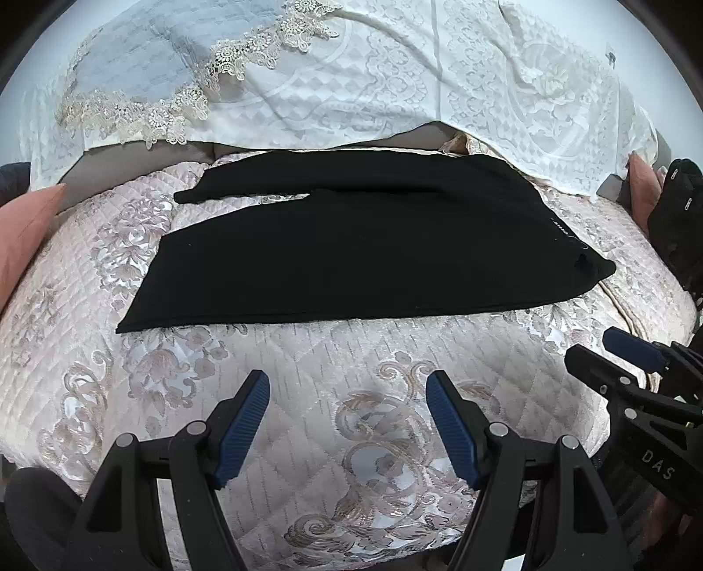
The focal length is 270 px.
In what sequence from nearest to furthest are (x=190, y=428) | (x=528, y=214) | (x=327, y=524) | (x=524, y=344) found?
(x=190, y=428) → (x=327, y=524) → (x=524, y=344) → (x=528, y=214)

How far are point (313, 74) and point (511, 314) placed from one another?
51.5 cm

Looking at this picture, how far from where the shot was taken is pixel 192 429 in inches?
2.77

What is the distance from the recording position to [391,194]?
0.321 meters

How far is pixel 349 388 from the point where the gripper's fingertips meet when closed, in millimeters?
46

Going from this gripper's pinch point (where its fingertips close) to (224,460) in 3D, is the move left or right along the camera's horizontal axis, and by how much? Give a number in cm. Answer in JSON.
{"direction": "left", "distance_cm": 3.6}

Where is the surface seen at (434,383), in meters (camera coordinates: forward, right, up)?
(0.110, 0.038, -0.036)

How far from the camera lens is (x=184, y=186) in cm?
39.7

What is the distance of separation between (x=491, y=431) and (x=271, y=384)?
0.455 feet

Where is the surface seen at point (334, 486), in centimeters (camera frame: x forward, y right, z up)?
(13.0, -0.7, -10.8)

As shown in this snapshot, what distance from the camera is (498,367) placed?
0.180 metres

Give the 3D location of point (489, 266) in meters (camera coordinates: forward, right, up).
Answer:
(0.240, 0.142, 0.034)

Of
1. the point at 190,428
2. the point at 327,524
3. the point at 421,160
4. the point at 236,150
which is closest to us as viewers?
the point at 190,428

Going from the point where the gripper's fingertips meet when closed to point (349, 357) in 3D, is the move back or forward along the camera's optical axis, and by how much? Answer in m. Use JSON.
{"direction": "forward", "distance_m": 0.056}

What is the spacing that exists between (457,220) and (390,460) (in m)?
0.259

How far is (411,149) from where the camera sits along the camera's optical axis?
505 mm

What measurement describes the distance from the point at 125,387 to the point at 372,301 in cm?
21.9

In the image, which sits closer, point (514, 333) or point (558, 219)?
point (514, 333)

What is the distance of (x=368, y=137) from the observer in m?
0.463

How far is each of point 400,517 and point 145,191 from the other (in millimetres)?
591

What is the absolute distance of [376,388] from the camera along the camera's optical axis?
0.171 meters

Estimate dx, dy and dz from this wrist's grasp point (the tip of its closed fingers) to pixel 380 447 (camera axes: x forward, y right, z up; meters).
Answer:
(0.016, 0.021, -0.055)

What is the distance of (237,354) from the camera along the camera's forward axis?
0.181 metres

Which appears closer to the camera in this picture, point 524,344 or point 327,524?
point 327,524

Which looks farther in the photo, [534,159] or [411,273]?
[534,159]

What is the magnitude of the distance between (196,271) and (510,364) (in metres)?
0.292

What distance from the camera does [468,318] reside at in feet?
0.688
